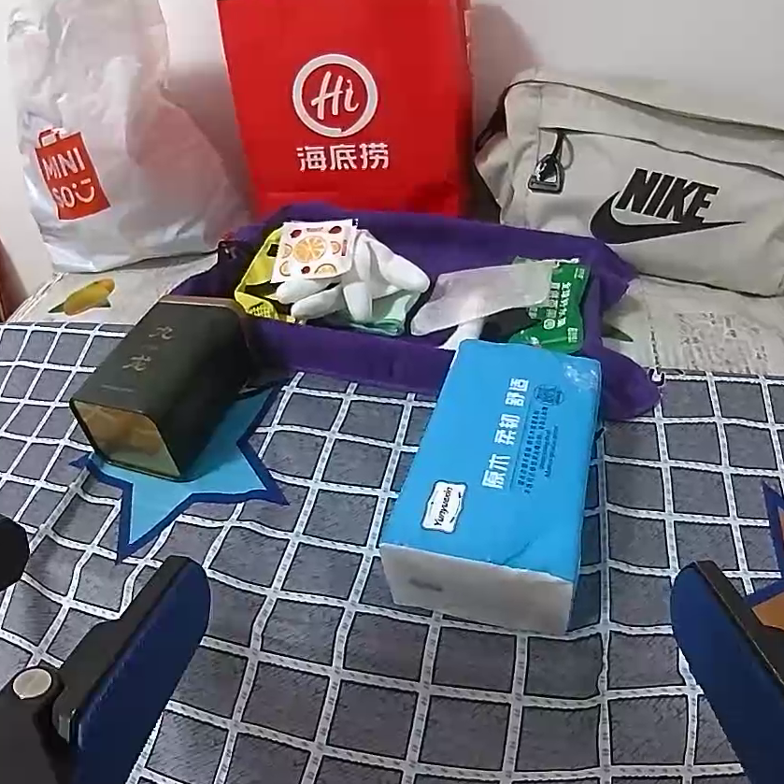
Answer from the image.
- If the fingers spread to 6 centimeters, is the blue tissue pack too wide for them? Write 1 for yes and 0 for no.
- 1
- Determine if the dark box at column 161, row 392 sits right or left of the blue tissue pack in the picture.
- Left.
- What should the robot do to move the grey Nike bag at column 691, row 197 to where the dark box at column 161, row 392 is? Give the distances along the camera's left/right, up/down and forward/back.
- 39.3 centimeters to the left / 17.8 centimeters down / 14.7 centimeters back.
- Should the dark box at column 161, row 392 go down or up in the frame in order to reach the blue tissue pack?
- Down.
